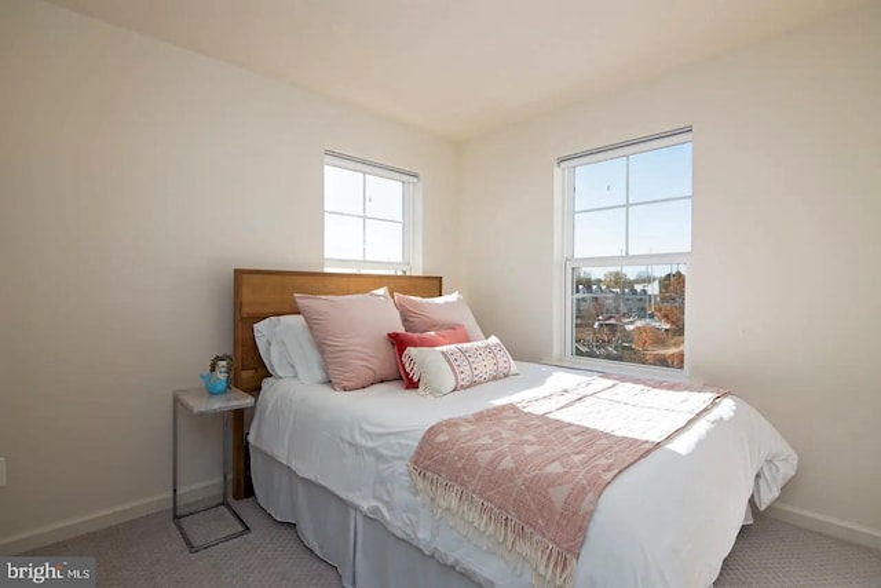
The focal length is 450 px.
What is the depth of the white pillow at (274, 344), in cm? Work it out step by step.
Endpoints: (265, 318), (281, 378)
True span ≈ 32.5 cm
Span in the image = √((281 − 265)² + (378 − 318)²) = 62 px
Depth = focal length × true span / span in the image = 450 × 32.5 / 62 = 235.9 cm
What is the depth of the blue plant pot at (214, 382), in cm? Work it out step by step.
Endpoints: (200, 378), (228, 388)
True span ≈ 14.2 cm
Span in the image = √((228 − 200)² + (388 − 378)²) = 30 px
Depth = focal length × true span / span in the image = 450 × 14.2 / 30 = 213.0 cm
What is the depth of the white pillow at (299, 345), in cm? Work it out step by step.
Endpoints: (286, 316), (318, 383)
True span ≈ 38.3 cm
Span in the image = √((318 − 286)² + (383 − 316)²) = 74 px
Depth = focal length × true span / span in the image = 450 × 38.3 / 74 = 232.9 cm
